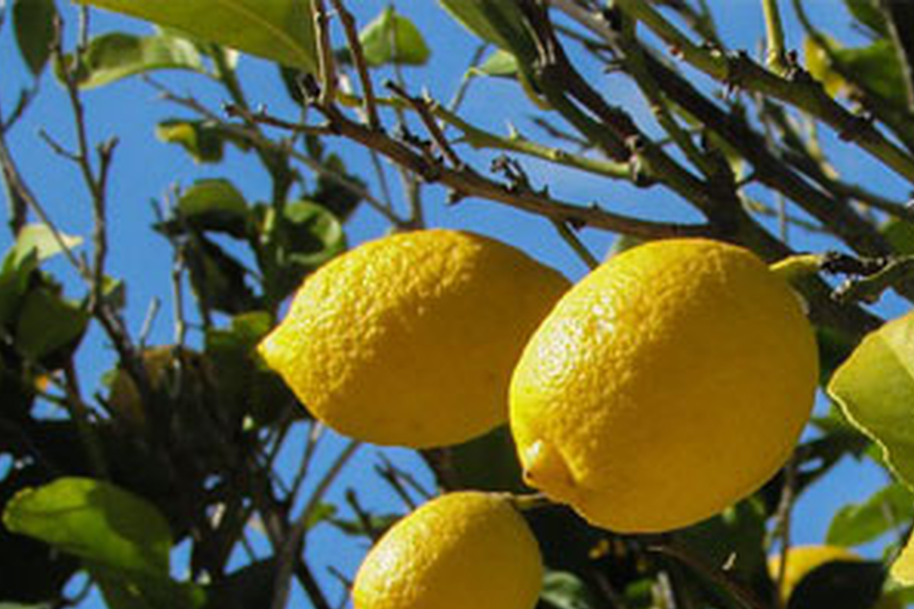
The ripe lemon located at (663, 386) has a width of 6 cm.
